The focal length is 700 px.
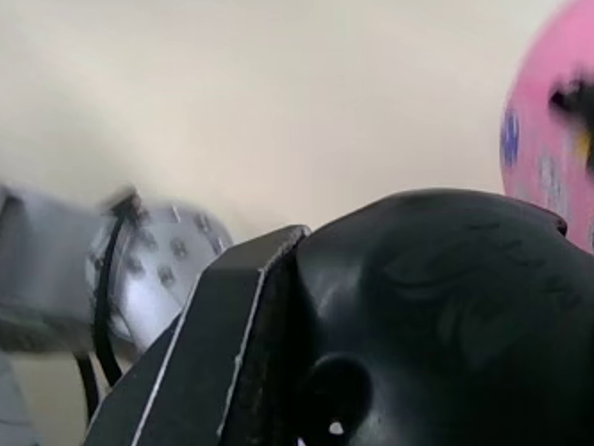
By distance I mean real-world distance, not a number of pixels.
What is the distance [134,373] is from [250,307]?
13 millimetres

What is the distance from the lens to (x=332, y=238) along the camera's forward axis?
8.7cm

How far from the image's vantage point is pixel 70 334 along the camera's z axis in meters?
0.286

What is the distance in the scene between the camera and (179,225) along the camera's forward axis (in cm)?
28.6

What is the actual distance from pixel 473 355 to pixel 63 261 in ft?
0.786

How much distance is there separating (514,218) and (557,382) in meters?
0.023

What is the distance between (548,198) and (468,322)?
214 millimetres

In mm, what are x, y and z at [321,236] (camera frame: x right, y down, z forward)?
(3, 2, 89)

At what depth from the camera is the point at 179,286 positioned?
26.7cm

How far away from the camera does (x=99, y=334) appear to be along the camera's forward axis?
26.7 centimetres

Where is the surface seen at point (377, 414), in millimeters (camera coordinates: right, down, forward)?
(8, 20, 71)

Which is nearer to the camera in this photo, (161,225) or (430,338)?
(430,338)

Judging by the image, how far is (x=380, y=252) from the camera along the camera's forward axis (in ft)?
0.263

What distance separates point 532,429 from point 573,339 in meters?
0.011

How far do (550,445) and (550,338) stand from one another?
0.43 inches

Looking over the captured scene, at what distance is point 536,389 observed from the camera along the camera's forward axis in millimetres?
68

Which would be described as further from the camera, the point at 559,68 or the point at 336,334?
the point at 559,68

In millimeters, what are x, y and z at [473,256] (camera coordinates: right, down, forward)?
(20, 4, 78)

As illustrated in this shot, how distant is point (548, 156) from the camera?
0.870 feet

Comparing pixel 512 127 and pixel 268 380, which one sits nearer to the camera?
pixel 268 380

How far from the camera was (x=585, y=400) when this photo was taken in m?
0.068
